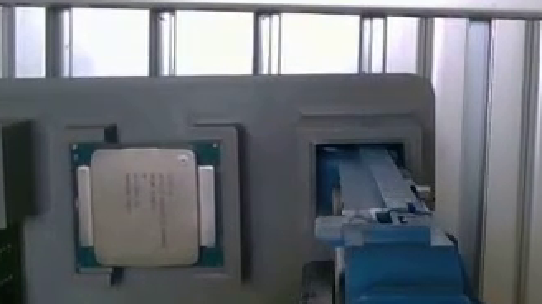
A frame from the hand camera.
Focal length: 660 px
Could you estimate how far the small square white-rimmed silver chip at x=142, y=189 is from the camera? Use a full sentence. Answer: The small square white-rimmed silver chip at x=142, y=189 is at a depth of 22.7cm.
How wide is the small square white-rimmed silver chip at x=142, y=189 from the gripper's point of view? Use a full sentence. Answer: The small square white-rimmed silver chip at x=142, y=189 is roughly 3.7cm across.
